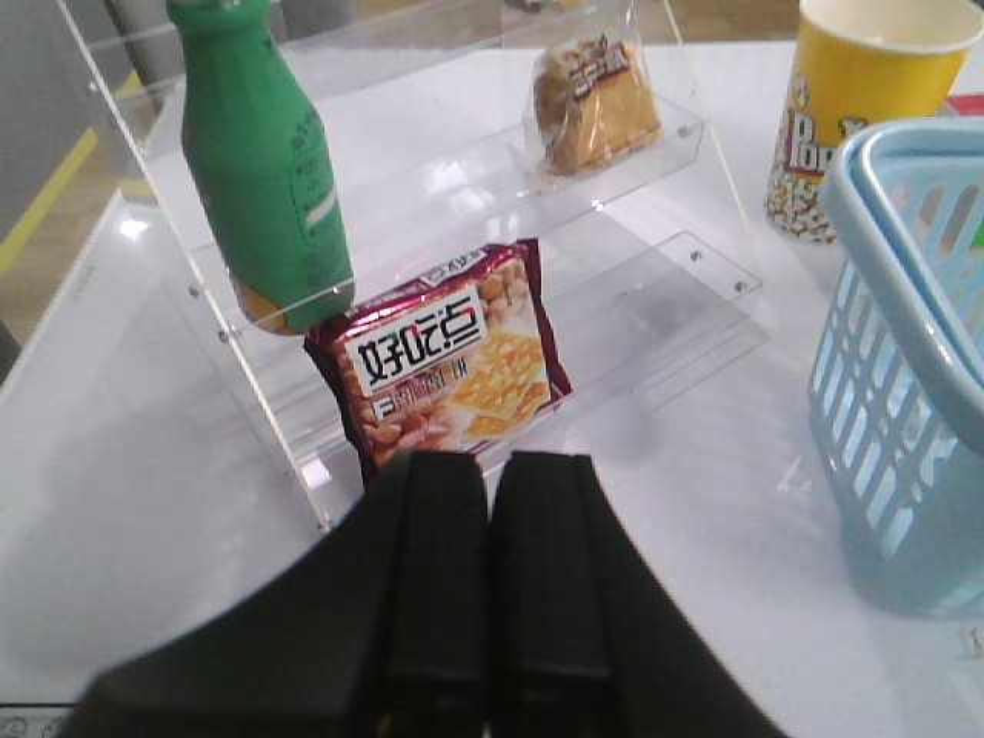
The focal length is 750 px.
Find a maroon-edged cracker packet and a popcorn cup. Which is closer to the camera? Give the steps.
Maroon-edged cracker packet: pixel (442, 362), depth ~ 41.7 cm
Popcorn cup: pixel (877, 60), depth ~ 49.1 cm
Depths: 41.7 < 49.1
Answer: maroon-edged cracker packet
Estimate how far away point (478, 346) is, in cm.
42.8
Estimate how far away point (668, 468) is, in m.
0.474
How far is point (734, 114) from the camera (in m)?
0.763
